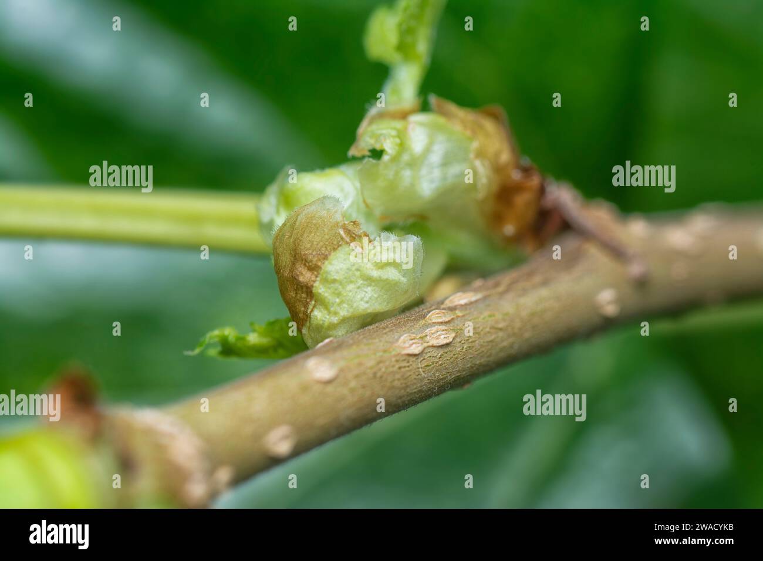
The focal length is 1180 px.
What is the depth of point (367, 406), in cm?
7.5
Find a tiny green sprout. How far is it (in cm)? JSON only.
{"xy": [254, 342], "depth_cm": 8.1}
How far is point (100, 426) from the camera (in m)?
0.068
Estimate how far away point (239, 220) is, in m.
0.100
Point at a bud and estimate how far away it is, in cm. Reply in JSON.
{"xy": [340, 271], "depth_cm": 7.8}
